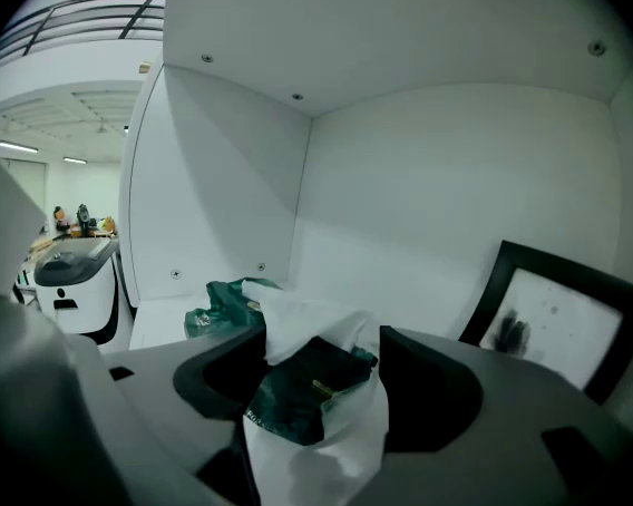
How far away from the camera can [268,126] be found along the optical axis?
20.4 cm

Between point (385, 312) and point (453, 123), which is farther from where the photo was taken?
point (385, 312)

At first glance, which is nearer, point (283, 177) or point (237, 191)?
point (237, 191)

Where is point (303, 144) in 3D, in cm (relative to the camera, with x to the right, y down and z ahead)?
(-2.2, -18.0, 24.9)

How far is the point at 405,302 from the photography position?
0.150 metres

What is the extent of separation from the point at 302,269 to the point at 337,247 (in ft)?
0.283

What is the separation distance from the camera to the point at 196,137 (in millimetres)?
155

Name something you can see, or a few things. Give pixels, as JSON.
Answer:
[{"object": "pack", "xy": [302, 390]}]

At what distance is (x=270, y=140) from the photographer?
0.705 feet

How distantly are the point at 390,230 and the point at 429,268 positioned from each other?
5.2 cm

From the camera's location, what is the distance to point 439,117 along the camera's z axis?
106mm

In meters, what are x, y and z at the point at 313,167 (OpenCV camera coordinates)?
(-0.005, -0.132, 0.243)

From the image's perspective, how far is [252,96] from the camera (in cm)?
17.2

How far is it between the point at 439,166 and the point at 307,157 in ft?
0.671

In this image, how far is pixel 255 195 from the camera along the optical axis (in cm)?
23.1

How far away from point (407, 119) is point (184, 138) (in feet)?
0.824

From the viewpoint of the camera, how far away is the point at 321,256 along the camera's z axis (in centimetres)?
24.1
